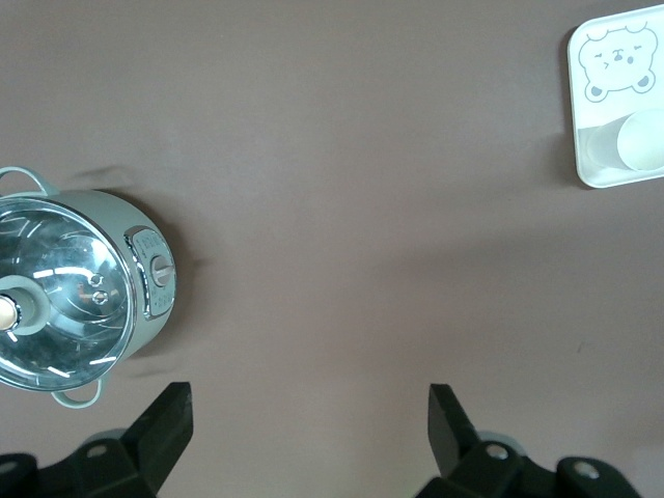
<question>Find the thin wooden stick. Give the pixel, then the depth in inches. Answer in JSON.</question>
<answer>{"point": null, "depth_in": null}</answer>
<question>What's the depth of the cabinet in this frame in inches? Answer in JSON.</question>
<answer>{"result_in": null}</answer>
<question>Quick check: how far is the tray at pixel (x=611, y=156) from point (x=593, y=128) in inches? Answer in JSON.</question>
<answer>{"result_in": 1.8}</answer>
